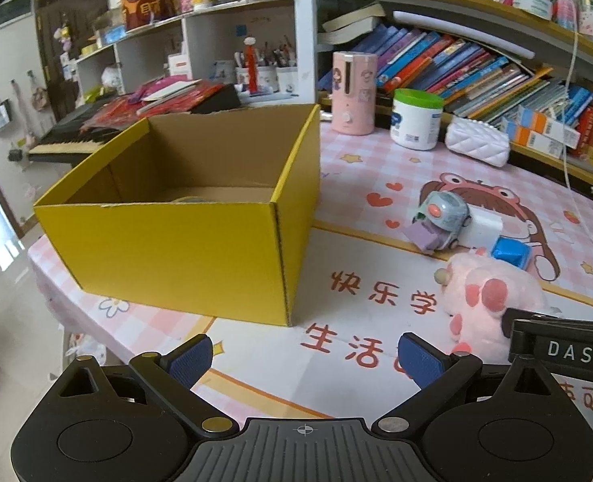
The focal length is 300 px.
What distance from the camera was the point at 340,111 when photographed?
0.538 meters

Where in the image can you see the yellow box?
(177, 252)

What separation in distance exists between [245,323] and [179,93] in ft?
2.243

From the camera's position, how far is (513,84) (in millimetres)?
458

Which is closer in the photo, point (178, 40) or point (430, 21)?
point (430, 21)

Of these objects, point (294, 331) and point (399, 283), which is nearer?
point (294, 331)

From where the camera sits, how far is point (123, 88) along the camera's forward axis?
0.933m

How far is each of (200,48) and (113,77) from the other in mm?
573

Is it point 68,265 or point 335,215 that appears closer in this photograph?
point 68,265

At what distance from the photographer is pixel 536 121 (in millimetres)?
435

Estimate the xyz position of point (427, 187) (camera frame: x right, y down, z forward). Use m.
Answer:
(0.188, -0.080, 0.403)

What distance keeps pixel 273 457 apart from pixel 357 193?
36.9cm

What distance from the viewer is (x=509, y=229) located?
32.9cm

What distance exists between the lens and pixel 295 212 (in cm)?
22.2

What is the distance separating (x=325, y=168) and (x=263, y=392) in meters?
0.339

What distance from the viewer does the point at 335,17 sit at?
1.858 ft

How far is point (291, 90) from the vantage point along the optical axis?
2.639 feet

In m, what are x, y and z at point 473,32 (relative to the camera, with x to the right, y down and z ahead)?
(0.350, -0.438, 0.424)
